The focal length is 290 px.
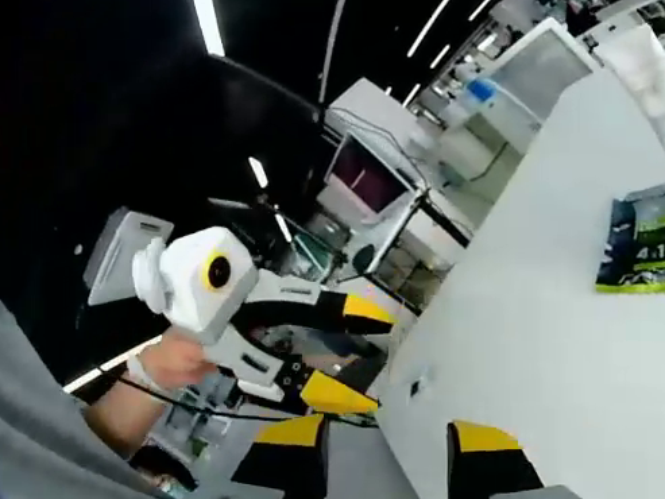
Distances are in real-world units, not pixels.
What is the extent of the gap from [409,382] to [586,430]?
0.985 ft

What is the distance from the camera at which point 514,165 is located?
2476 mm

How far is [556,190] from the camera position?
1.195 feet

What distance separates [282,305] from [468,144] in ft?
11.813

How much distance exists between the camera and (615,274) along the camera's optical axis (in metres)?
0.170

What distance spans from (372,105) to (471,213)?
8.048 feet

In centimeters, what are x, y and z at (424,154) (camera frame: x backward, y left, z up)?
(-375.4, -123.8, 138.5)

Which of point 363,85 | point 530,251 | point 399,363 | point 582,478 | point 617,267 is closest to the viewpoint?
point 582,478

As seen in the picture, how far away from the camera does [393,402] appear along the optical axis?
391 millimetres

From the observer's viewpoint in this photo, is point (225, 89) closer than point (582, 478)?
No

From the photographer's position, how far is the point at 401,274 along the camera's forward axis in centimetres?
264.4

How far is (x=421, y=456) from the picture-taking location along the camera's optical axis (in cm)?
25.3

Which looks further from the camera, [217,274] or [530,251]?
[530,251]

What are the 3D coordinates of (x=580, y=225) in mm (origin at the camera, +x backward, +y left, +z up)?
(-262, -310, 44)

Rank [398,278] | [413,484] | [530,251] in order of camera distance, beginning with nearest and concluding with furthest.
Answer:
[413,484] → [530,251] → [398,278]

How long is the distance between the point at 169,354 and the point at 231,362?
0.310 feet

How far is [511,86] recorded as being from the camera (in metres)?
0.830

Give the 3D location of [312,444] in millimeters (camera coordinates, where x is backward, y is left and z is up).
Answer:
(-78, 9, -63)

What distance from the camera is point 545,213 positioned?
356 millimetres

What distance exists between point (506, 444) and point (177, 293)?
19.4 cm

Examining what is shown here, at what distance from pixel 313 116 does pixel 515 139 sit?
2.669m

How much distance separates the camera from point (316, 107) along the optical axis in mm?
548

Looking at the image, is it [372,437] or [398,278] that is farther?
[398,278]
